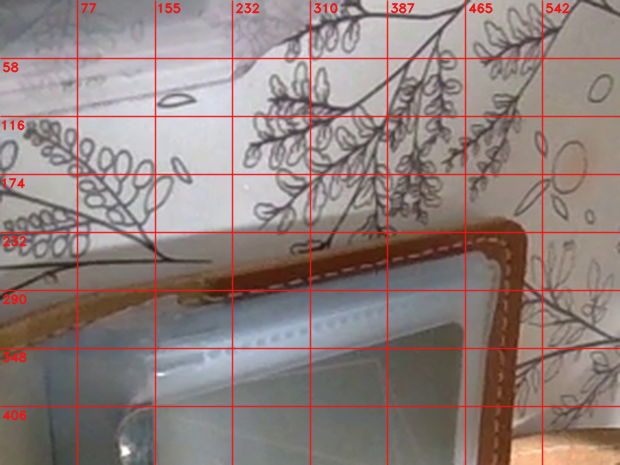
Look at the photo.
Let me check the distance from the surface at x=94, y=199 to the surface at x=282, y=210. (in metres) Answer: 0.027 meters.
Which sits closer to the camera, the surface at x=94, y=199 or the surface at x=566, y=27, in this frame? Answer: The surface at x=94, y=199.
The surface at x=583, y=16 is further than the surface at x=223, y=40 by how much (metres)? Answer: 0.044 meters.
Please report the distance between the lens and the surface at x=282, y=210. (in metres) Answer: 0.113 meters.
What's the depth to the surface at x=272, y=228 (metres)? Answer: 0.112 meters.
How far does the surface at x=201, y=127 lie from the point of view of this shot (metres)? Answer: 0.102 meters.
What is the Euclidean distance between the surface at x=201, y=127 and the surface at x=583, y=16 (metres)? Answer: 0.073 meters.
